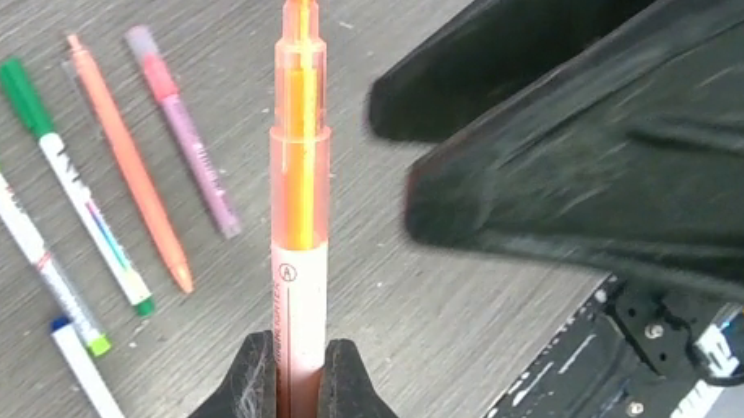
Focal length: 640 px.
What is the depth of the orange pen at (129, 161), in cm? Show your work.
True size ≈ 14.3 cm
Edge pixels: (72, 36), (190, 292)
Apparent size = √((190 - 72)² + (292 - 36)²) = 282 px
Depth = focal length × true size / apparent size = 640 × 14.3 / 282 = 32.5 cm
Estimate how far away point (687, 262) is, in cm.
10.0
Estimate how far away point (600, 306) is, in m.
0.431
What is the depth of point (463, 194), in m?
0.095
